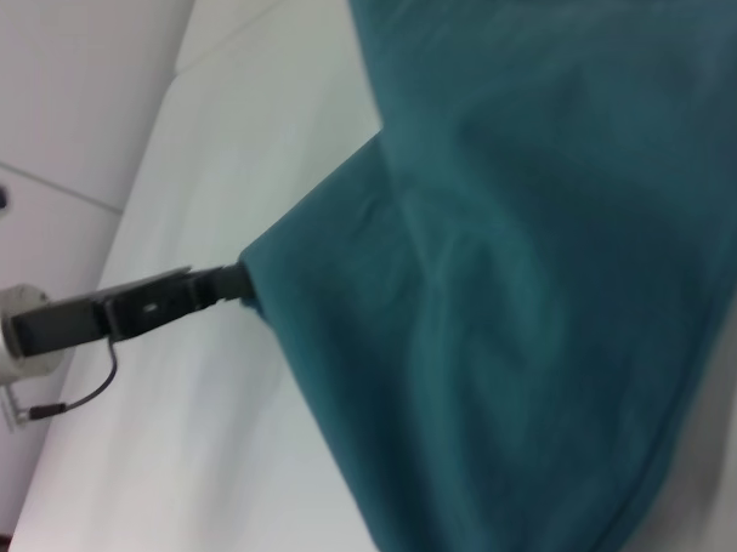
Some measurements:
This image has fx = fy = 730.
Behind point column 599, row 140, at a greater camera distance, sits point column 85, row 97, by 59.0 cm.
Point column 617, row 262 appears at a camera distance of 26.9 cm.
Of the pair point column 199, row 10 and point column 591, row 214, the one farther out is point column 199, row 10.
The picture puts point column 123, row 55 at a depth of 91.8 cm.
The Euclidean distance from point column 123, row 55 to point column 617, row 262 measures 80.3 cm.
The camera sees point column 577, row 50 at a depth of 33.3 cm.
